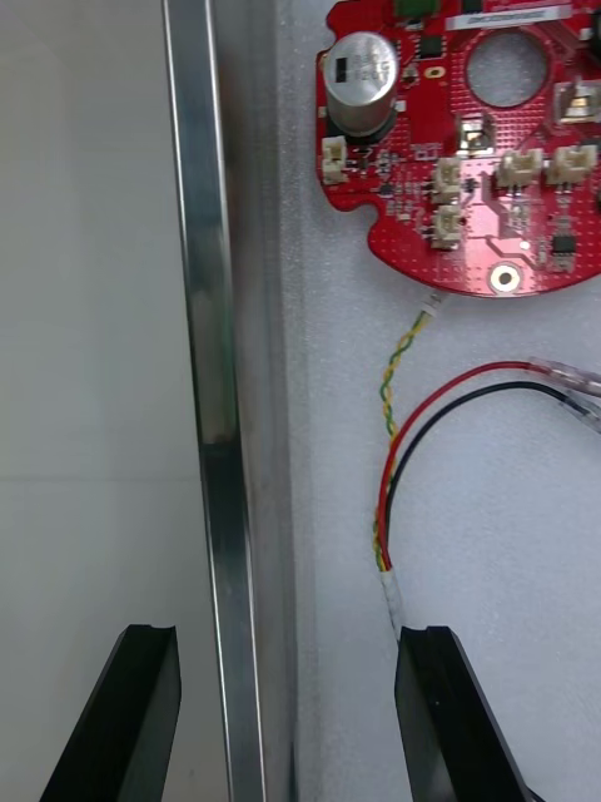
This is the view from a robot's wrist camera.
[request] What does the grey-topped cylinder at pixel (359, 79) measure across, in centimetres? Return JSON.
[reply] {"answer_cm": 1.5}
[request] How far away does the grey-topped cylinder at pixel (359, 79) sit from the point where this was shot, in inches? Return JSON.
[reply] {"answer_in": 4.1}
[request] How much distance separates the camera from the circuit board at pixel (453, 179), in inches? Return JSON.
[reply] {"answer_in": 4.5}
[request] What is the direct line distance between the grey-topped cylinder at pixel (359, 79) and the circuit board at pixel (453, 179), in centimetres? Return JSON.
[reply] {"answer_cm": 3.0}
